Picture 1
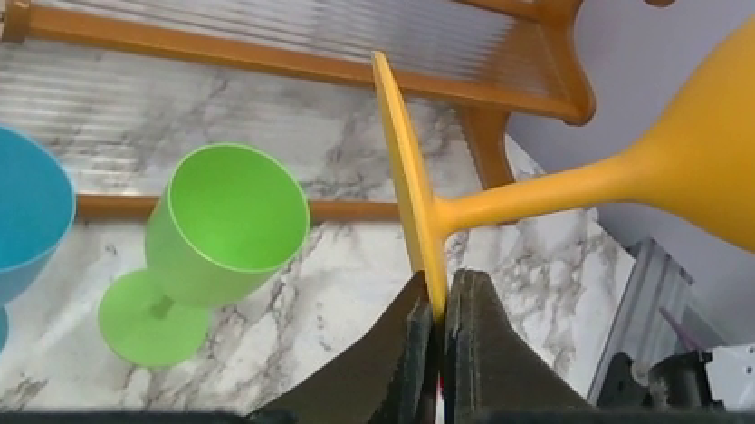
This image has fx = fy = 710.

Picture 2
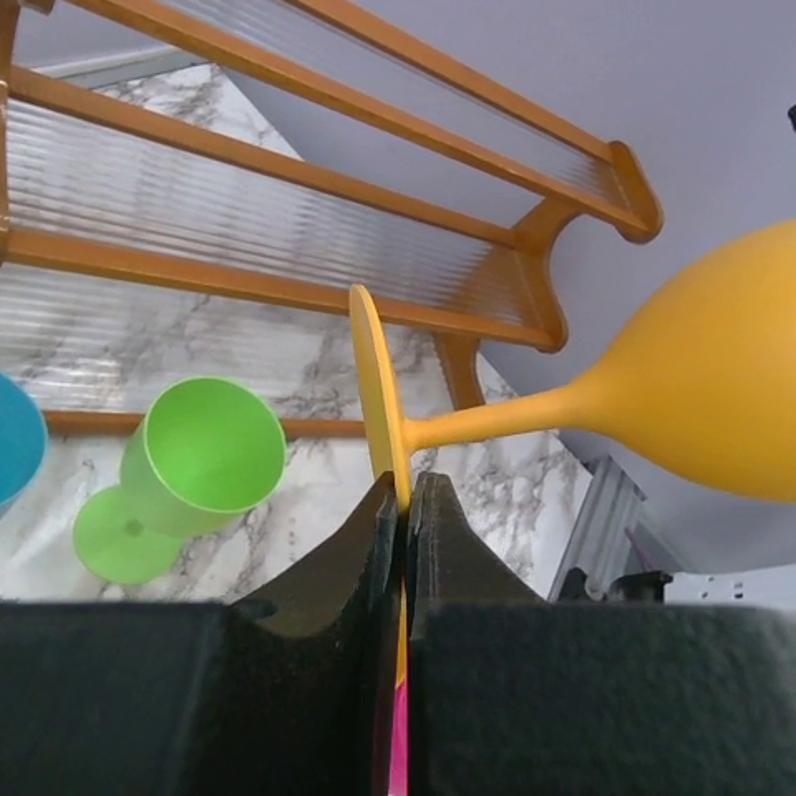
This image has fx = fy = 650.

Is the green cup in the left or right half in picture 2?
left

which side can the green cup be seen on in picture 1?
left

